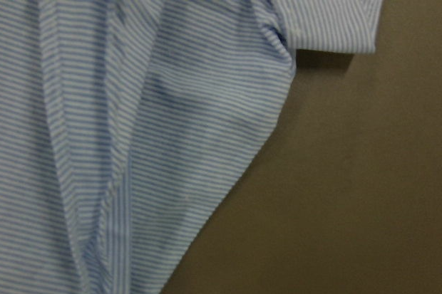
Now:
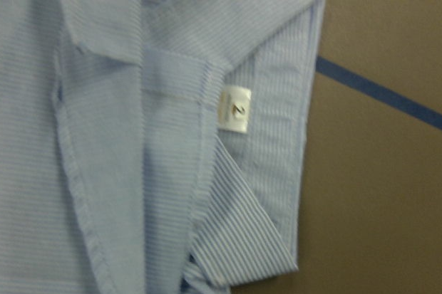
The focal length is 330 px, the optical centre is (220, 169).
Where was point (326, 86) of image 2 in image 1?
out of view
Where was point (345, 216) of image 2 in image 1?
out of view
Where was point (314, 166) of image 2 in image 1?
out of view
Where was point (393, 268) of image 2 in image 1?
out of view
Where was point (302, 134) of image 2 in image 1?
out of view
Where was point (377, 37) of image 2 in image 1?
out of view
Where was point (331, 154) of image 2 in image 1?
out of view
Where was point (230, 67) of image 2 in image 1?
out of view
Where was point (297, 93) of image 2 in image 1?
out of view
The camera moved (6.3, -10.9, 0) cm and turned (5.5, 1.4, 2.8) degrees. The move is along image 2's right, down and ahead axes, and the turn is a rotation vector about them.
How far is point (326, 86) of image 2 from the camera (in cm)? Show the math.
In image 1: out of view, so can't triangulate
Depth ≈ 19.8 cm
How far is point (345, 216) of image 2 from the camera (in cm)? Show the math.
In image 1: out of view, so can't triangulate
Depth ≈ 19.8 cm
